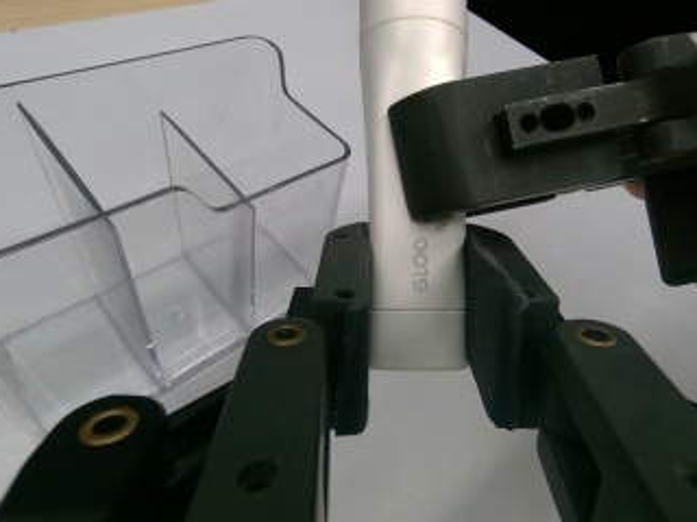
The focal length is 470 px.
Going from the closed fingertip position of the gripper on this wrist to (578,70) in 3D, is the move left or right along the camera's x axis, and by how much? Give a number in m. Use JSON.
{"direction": "right", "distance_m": 0.026}

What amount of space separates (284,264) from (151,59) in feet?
0.275

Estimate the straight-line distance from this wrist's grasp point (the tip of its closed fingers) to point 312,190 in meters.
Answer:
0.068

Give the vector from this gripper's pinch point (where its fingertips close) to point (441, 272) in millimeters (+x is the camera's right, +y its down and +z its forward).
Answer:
(0, 0, -21)

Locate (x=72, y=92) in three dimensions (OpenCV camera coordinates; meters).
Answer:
(-0.084, -0.052, 0.150)

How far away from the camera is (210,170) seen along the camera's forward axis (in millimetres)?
163

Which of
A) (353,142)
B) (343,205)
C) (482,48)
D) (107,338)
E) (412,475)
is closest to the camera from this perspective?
(107,338)

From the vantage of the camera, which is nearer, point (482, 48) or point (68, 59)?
point (68, 59)

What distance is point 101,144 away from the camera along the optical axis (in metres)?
0.167

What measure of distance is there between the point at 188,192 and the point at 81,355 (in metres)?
0.061

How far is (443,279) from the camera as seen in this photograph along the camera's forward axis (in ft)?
0.295

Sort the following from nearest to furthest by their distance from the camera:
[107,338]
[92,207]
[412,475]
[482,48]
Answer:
1. [92,207]
2. [107,338]
3. [412,475]
4. [482,48]

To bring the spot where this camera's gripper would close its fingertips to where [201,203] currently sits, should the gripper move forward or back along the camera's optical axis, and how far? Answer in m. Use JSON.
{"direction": "forward", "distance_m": 0.023}

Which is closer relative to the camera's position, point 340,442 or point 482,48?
point 340,442

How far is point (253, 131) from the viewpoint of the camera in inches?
7.98

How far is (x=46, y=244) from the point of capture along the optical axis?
110 mm

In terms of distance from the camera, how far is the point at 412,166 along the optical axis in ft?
0.316

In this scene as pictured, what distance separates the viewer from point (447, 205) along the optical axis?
9.2 cm

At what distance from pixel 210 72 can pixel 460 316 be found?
0.138 m

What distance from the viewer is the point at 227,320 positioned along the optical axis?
0.189m

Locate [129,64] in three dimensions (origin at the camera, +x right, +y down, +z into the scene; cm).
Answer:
(-7.0, -6.3, 15.6)

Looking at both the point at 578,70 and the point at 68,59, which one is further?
the point at 68,59

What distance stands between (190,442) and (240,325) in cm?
13.6

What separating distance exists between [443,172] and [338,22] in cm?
39.3

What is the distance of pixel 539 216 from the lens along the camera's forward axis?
30.5 centimetres

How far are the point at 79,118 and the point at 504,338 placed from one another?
15.0 centimetres

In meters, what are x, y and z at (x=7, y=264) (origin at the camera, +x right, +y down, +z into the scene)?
(-0.073, 0.001, 0.106)
